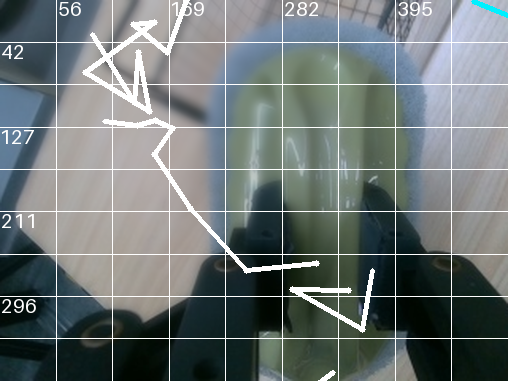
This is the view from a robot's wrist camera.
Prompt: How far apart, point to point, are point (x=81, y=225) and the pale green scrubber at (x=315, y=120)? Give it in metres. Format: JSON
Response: {"estimate_m": 0.389}

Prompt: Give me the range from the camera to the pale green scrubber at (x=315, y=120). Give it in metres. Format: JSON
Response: {"estimate_m": 0.091}

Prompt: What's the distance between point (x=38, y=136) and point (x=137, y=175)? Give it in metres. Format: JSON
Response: {"estimate_m": 1.240}

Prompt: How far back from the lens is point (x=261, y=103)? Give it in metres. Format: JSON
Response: {"estimate_m": 0.101}

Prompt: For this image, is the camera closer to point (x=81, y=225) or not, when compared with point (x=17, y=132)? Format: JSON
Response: {"estimate": true}

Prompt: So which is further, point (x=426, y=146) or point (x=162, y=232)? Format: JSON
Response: {"estimate": "point (x=162, y=232)"}

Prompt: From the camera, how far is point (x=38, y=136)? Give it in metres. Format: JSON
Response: {"estimate_m": 1.384}

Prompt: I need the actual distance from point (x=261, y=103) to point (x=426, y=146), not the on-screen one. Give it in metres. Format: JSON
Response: {"estimate_m": 0.192}

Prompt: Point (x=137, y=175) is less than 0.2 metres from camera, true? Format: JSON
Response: {"estimate": false}

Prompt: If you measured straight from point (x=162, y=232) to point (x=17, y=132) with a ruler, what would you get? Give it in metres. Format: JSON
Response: {"estimate_m": 1.258}

